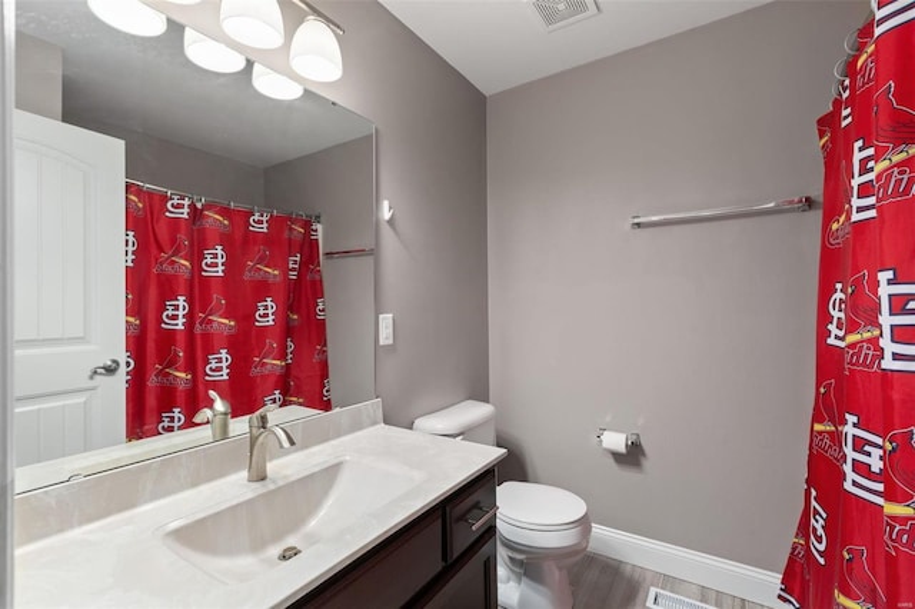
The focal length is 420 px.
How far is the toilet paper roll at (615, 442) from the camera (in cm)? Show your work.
Opposite edges: (599, 441), (629, 441)
Actual span ~ 13.4 cm
Apparent span = 629 - 599 = 30 px
Depth = focal length * actual span / apparent span = 420 * 13.4 / 30 = 187.6 cm
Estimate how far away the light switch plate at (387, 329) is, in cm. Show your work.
Opposite edges: (385, 313), (386, 345)
Actual span ~ 12.9 cm
Apparent span = sqrt((386 - 385)**2 + (345 - 313)**2) = 32 px
Depth = focal length * actual span / apparent span = 420 * 12.9 / 32 = 169.3 cm
